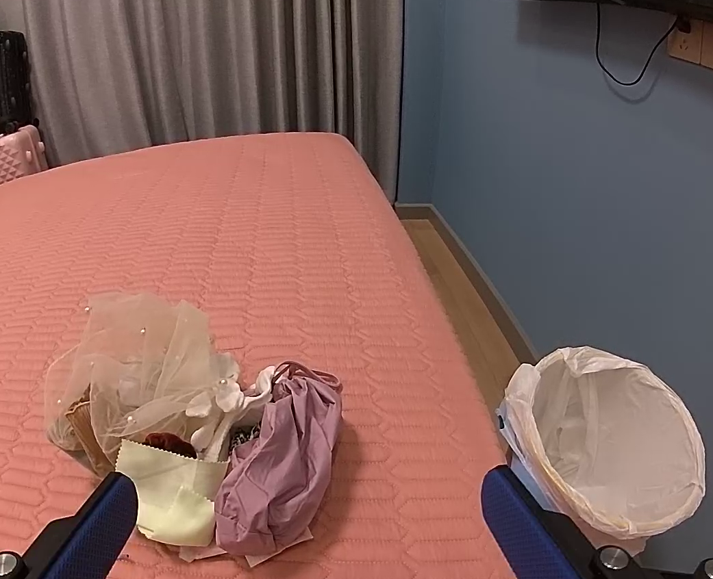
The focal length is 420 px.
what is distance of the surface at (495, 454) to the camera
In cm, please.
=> 35.7 cm
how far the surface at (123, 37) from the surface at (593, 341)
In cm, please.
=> 184.5 cm
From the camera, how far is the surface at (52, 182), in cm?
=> 101.8 cm
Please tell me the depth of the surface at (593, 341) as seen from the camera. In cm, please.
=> 87.0 cm
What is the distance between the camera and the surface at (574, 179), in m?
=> 0.897 m
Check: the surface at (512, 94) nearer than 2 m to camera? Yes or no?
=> yes
